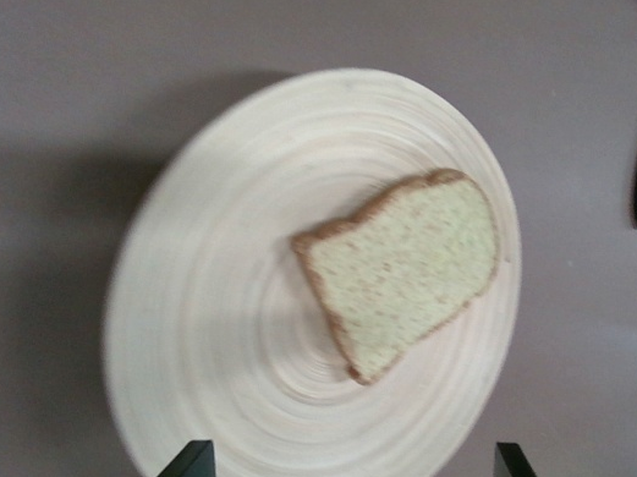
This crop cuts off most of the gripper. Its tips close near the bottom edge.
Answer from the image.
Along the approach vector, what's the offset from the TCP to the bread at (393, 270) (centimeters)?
Moving straight along its axis, the tool tip reaches the level of the bread at (393, 270) after 15.9 centimeters.
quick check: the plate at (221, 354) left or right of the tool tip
For alignment with the plate at (221, 354), the direction of travel is left.
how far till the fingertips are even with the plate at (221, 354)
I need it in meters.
For the fingertips to be even with the plate at (221, 354), the arm must advance 0.110 meters.
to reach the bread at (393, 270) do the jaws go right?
Yep.
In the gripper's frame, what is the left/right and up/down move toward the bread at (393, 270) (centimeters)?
The alignment correction needed for the bread at (393, 270) in the gripper's own frame is 1.6 centimeters to the right and 6.2 centimeters up.
